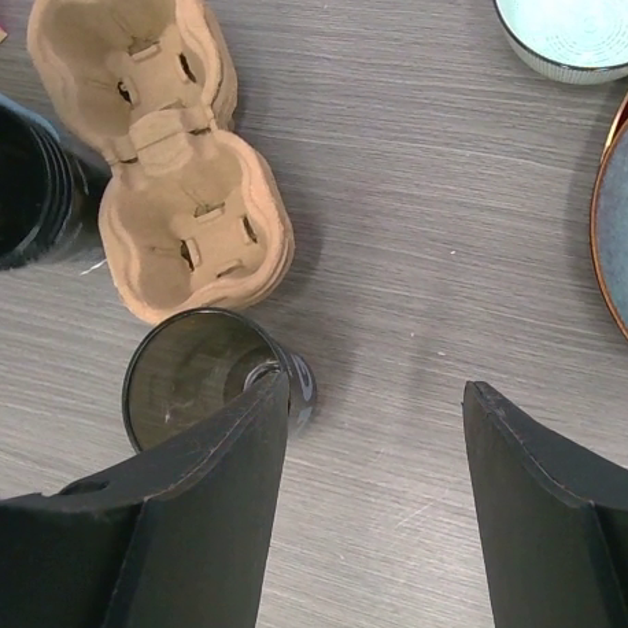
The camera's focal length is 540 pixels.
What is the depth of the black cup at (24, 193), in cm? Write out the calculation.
Real span ~ 8.0 cm
Opposite edges: (24, 117), (24, 265)
Span in pixels = 265 - 117 = 148 px
Distance from the camera = focal length * real span / span in pixels = 540 * 8.0 / 148 = 29.2 cm
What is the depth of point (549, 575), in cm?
7.4
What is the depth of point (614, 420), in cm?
31.3
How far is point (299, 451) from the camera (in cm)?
34.5
